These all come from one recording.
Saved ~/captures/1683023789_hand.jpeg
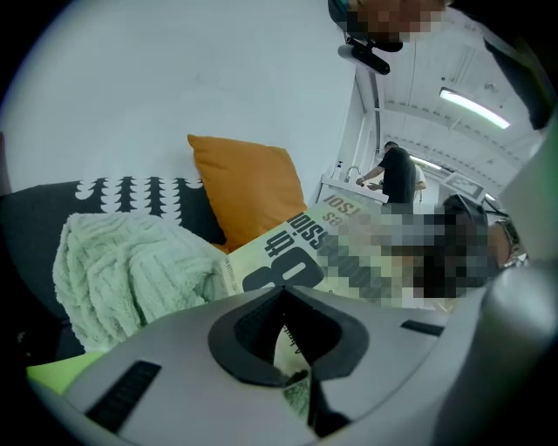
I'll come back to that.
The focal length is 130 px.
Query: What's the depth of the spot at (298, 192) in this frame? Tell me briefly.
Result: The depth is 475 mm.
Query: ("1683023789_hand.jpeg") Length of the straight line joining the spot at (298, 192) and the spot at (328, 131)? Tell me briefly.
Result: I'd say 667 mm.
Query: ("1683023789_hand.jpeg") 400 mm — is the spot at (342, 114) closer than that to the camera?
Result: No
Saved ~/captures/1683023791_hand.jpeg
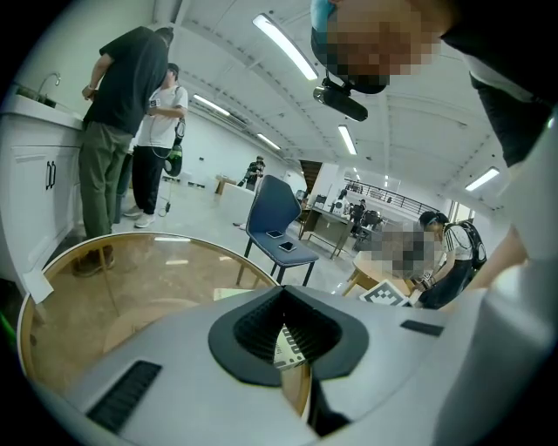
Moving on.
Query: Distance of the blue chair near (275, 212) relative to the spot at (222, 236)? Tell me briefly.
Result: Around 957 mm.
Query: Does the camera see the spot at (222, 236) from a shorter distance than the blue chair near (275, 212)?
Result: No
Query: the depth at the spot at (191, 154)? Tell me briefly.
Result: Looks like 3661 mm.
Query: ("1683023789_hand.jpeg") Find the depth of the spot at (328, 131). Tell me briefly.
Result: Maybe 787 mm.
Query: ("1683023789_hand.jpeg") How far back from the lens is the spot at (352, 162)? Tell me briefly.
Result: That's 2304 mm.
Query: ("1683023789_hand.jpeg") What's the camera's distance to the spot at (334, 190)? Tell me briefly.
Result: About 930 mm.
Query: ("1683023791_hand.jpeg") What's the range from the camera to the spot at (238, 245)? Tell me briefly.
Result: Looks like 1504 mm.
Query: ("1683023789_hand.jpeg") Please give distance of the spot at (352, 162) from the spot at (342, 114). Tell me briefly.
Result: Roughly 1715 mm in a straight line.
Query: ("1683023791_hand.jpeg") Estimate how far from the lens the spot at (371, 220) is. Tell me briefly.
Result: 4114 mm.
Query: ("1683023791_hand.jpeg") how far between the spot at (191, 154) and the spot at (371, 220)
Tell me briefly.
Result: Straight line: 6618 mm.
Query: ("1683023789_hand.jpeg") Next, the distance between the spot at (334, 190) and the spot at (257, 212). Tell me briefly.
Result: My estimate is 781 mm.
